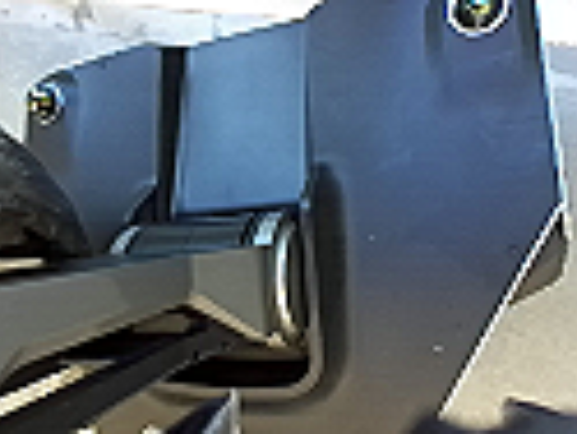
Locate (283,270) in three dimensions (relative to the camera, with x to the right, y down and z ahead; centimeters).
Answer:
(-0.4, 4.6, 36.4)

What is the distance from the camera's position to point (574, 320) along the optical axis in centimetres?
57.6

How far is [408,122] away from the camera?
0.398 meters

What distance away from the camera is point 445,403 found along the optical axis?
1.168ft

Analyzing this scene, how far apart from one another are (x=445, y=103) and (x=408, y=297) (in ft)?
0.613

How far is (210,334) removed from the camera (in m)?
0.294

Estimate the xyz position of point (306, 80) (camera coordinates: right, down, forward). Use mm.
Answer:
(20, -149, 453)

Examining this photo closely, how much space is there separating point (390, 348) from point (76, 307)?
0.270 metres

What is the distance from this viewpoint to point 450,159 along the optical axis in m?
0.383

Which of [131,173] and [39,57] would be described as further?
[39,57]

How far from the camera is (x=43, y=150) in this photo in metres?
0.556

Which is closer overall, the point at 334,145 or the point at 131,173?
the point at 334,145

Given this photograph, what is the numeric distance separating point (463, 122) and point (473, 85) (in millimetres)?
35

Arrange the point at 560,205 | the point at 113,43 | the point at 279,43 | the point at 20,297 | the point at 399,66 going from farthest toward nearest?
the point at 113,43
the point at 279,43
the point at 399,66
the point at 560,205
the point at 20,297

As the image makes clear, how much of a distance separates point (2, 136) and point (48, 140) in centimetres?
28.5

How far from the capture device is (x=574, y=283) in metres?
0.577

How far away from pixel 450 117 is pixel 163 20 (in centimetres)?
67.0

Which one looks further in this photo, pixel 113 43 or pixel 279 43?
pixel 113 43

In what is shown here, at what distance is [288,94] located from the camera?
483mm

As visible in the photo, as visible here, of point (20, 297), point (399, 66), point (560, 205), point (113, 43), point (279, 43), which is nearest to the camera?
point (20, 297)

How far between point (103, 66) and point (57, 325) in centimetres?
43.6

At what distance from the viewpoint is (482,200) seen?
0.370 m

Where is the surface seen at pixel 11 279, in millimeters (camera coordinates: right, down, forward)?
(-123, 28, 191)
